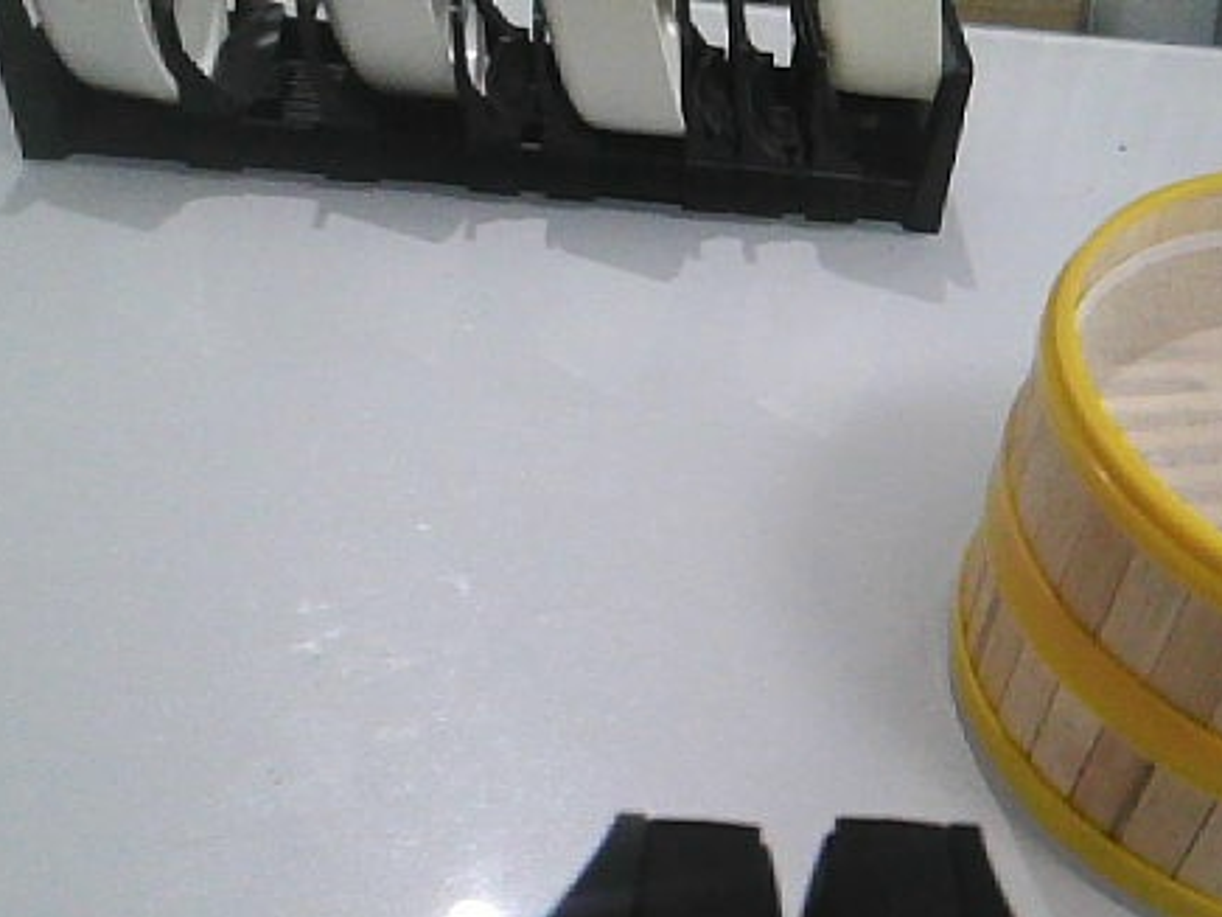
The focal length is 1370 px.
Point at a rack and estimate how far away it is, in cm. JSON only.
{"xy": [774, 141], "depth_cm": 64.6}
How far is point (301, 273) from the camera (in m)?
0.562
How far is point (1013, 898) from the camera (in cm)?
39.7
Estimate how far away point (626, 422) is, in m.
0.524
